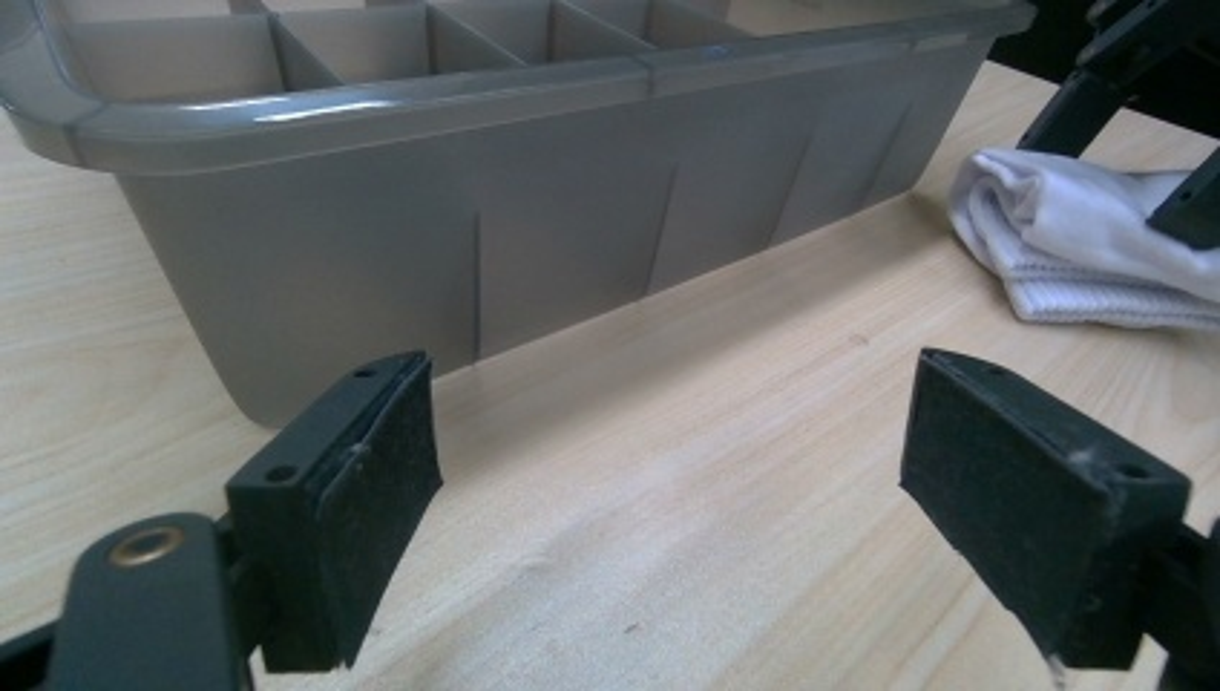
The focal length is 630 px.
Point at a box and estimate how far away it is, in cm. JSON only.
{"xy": [433, 174], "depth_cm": 12.2}
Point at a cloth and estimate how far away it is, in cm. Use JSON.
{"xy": [1048, 211], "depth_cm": 20.9}
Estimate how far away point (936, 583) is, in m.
0.14
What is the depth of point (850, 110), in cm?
20.1
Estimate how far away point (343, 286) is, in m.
0.13
